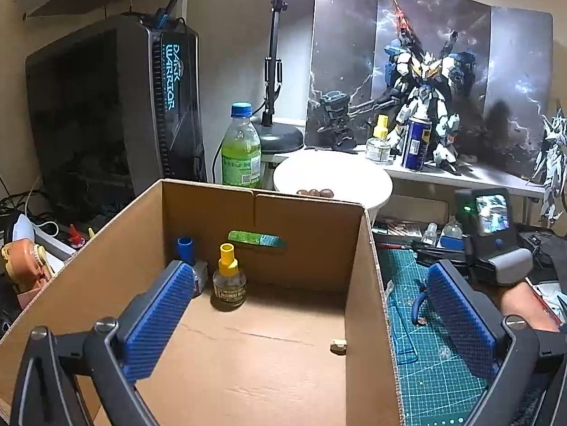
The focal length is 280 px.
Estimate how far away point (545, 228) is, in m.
0.51
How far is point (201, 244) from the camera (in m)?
0.37
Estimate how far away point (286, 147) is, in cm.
50.4
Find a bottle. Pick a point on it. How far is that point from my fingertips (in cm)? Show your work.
Where the fingertips would meet: pixel (310, 257), depth ≈ 13.1 cm
Bottle: pixel (242, 146), depth ≈ 39.3 cm
Ahead = object depth - fingertip depth = 39.3 - 13.1 = 26.2 cm
Right of the fingertips ≈ -9.8 cm
Down from the fingertips ≈ -8.8 cm
Distance = sqrt(ahead^2 + right^2 + down^2) = sqrt(26.2^2 + (-9.8)^2 + (-8.8)^2) = 29.3 cm
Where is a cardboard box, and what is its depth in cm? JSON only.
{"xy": [249, 389], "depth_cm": 24.0}
